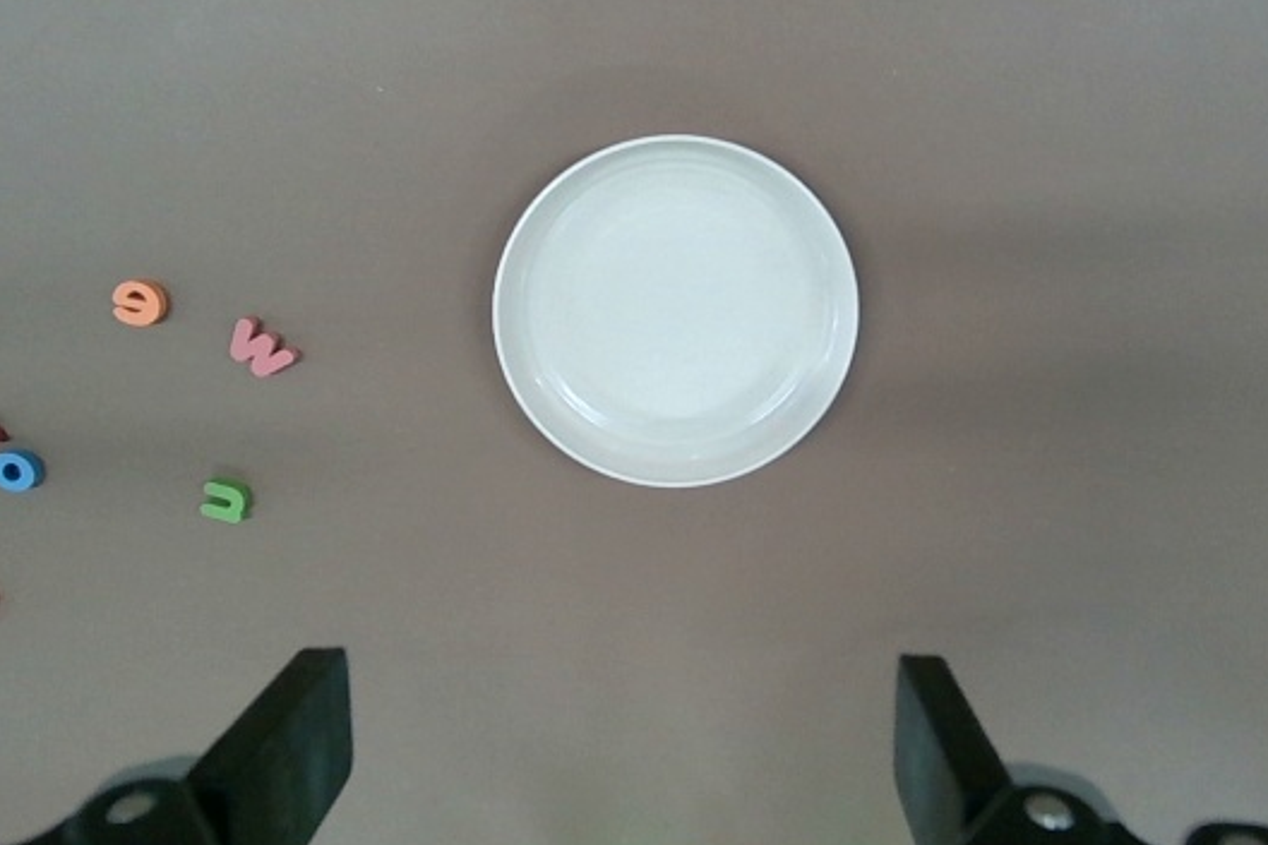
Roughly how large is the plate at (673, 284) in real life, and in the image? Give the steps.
Physical size ≈ 19.8 cm
Edge pixels: (548, 438), (801, 185)
Size in pixels = √((801 − 548)² + (438 − 185)²) = 358 px
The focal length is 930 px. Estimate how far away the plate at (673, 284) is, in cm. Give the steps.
Distance = focal length × physical size / size in pixels = 930 × 19.8 / 358 = 51.4 cm
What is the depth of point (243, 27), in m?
0.477
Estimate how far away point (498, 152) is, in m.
0.499
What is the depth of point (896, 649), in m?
0.600
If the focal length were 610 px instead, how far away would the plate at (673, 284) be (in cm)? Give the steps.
Distance = focal length × physical size / size in pixels = 610 × 19.8 / 358 = 33.7 cm
